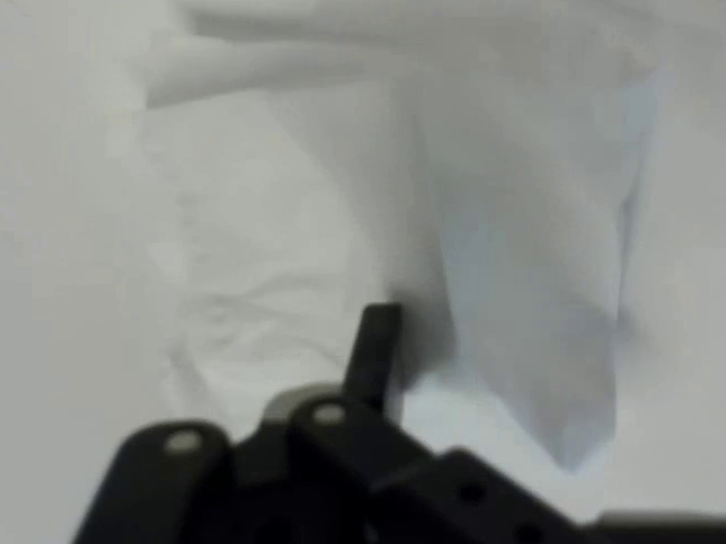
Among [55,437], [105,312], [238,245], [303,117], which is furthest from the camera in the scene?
[55,437]

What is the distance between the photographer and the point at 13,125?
0.768 ft

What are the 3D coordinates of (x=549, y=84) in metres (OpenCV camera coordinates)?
(0.041, -0.042, 0.176)

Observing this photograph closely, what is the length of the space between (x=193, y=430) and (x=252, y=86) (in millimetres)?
111

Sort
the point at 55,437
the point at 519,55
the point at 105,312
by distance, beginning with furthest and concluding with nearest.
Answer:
the point at 55,437, the point at 105,312, the point at 519,55

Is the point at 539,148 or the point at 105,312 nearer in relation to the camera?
the point at 539,148

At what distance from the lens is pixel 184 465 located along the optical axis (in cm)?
10.7

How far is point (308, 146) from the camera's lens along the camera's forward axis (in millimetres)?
201

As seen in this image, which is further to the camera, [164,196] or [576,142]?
[164,196]

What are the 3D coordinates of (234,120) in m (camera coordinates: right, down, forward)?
(-0.031, -0.037, 0.206)

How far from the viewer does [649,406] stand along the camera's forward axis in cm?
20.4

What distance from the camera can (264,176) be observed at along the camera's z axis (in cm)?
20.9

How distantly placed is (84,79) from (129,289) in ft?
0.200

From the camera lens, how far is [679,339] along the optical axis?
0.193 metres

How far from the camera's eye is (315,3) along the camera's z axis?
0.189 m

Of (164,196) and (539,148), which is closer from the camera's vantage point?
(539,148)

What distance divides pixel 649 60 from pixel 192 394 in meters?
0.160

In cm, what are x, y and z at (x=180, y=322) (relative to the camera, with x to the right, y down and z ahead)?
(-5.1, 1.4, 24.2)

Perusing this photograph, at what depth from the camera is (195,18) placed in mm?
201

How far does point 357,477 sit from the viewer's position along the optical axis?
102 millimetres

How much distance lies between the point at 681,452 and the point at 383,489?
0.140 metres

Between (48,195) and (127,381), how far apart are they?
0.203 ft

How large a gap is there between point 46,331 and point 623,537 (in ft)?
0.709
